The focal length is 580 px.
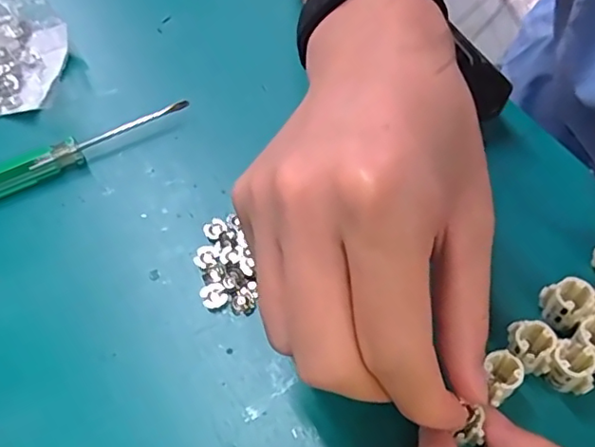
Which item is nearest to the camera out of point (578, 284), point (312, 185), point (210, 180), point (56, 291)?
point (312, 185)

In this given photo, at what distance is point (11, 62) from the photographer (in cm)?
34.4

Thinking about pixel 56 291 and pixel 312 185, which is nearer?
pixel 312 185

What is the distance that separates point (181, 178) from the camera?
0.982 feet

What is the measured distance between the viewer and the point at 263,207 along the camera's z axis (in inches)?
7.31

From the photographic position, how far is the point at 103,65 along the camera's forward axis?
35.4 centimetres

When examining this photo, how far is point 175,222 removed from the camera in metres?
0.287

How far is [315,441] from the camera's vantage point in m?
0.228

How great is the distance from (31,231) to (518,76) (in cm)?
39.1

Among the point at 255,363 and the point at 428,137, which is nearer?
the point at 428,137

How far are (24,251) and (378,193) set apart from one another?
199 millimetres

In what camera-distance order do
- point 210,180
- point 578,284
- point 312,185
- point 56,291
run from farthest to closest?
1. point 210,180
2. point 56,291
3. point 578,284
4. point 312,185

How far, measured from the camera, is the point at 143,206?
29.3 cm

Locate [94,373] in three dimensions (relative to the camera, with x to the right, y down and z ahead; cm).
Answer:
(-8.7, 6.4, 24.5)

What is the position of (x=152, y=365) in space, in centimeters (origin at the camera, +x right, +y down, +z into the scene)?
(-6.2, 6.1, 24.6)

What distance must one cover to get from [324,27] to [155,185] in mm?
117

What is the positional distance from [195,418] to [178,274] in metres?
0.067

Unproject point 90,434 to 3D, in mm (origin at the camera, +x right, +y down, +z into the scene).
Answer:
(-84, 86, 232)

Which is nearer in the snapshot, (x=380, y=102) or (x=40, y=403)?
(x=380, y=102)

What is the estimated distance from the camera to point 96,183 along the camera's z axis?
0.305 metres

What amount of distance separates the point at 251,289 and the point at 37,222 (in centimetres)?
12.0

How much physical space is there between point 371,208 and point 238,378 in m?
0.116

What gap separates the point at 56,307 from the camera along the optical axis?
0.264 meters
